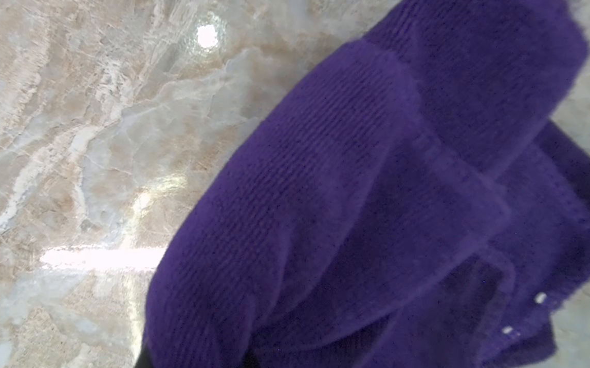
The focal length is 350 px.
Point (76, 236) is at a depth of 6.2 inches.
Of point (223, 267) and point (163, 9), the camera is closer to point (223, 267).
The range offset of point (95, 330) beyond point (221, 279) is 3.8 inches.
